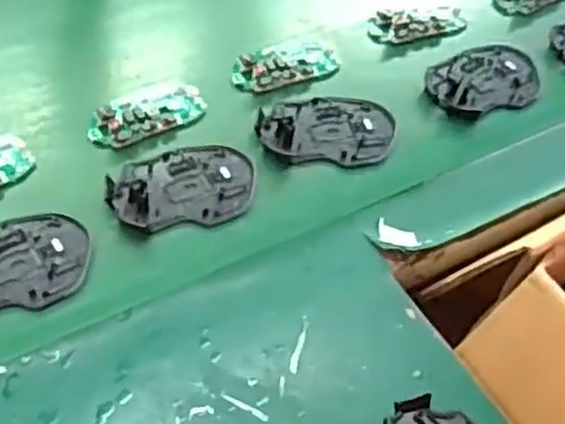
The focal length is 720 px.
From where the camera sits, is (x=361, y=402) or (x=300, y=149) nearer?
(x=361, y=402)

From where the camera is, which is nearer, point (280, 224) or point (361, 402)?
point (361, 402)

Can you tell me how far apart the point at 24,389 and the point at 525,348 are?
30.9 cm

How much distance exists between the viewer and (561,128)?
653 mm

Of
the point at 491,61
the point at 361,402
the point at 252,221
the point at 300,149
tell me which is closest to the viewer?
the point at 361,402

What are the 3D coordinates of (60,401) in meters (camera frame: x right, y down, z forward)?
(-0.134, 0.115, 0.417)

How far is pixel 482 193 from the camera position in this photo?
589 mm

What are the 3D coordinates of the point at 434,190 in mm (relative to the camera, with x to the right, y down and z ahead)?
(116, -16, 585)

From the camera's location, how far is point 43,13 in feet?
2.217

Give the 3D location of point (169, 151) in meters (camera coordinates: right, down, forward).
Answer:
(-0.089, -0.048, 0.567)

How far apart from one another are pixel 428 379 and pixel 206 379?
0.144 m

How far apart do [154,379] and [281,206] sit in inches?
6.76

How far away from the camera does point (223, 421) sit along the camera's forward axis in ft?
1.413

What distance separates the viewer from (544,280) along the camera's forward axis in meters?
0.458

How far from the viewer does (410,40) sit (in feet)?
2.277

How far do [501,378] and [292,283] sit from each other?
0.478 ft

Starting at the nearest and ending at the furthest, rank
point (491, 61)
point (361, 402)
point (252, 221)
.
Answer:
point (361, 402)
point (252, 221)
point (491, 61)

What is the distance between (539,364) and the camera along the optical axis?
0.459 m

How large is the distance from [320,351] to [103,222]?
0.178m

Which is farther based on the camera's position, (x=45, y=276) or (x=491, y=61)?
(x=491, y=61)

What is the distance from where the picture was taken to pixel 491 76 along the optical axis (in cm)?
68.0

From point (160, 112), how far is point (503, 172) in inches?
10.91

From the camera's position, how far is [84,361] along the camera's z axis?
0.436 meters
